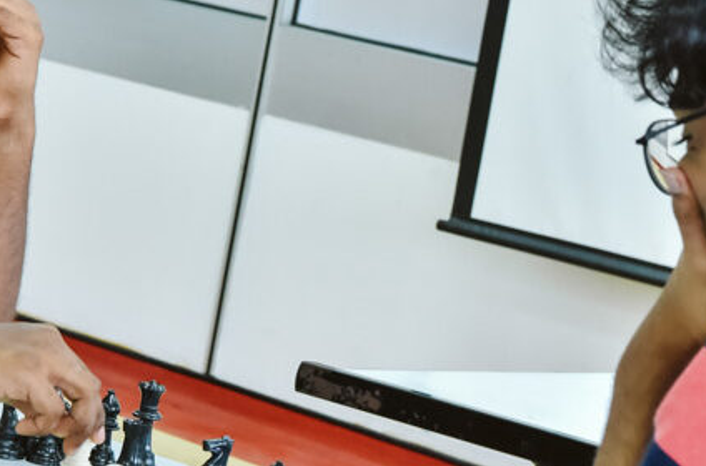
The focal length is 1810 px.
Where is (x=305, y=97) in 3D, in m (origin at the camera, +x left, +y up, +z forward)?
(0.14, 0.39, 5.19)

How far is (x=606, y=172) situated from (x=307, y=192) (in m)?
0.99

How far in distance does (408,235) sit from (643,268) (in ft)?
2.43

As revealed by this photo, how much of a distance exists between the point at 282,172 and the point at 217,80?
1.24 ft

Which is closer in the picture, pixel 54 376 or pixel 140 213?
pixel 54 376

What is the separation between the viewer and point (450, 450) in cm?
490

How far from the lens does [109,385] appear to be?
5020 mm

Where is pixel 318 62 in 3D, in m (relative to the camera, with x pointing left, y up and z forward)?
(0.10, 0.49, 5.20)

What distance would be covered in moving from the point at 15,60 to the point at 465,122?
108 inches

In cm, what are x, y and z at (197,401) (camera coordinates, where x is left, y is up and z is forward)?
(44, -47, 509)

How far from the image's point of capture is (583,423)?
2.65 m

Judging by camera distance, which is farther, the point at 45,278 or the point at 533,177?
the point at 45,278

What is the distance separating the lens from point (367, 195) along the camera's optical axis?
504 centimetres

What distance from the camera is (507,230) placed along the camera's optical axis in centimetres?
473

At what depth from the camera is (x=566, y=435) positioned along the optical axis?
2432 mm

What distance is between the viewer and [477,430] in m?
2.45

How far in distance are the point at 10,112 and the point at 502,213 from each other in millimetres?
2622

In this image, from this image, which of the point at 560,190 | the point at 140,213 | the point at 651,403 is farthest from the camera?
the point at 140,213

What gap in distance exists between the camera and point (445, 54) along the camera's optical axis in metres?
5.02

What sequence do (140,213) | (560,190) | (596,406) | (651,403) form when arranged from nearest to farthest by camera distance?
(651,403) → (596,406) → (560,190) → (140,213)

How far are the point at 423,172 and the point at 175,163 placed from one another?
0.85m

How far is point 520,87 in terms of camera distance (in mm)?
4661

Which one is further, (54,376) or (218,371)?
(218,371)
